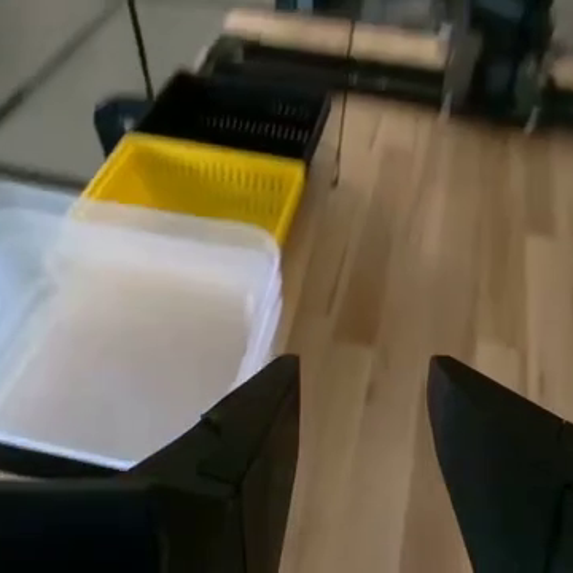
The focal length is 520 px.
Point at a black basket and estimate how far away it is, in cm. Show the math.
Pixel: (253, 116)
Edge pixels: (156, 97), (321, 128)
Span in the image = √((321 - 156)² + (128 - 97)²) = 168 px
Actual span ≈ 15.9 cm
Depth = focal length · actual span / span in the image = 520 · 15.9 / 168 = 49.2 cm
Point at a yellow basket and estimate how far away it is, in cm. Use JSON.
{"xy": [166, 174], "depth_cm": 44.9}
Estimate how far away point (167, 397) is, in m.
0.371
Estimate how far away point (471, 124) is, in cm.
65.1
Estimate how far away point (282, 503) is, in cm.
8.4
